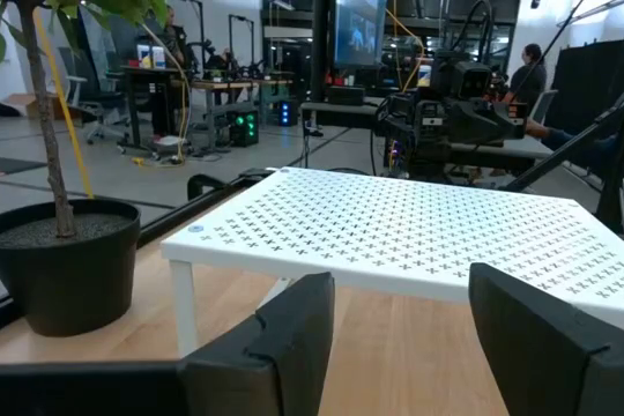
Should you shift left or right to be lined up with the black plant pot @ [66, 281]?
left
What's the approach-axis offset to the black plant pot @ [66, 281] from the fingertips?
17.9cm
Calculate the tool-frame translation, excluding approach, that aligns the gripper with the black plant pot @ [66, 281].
26.4cm left, 10.8cm down
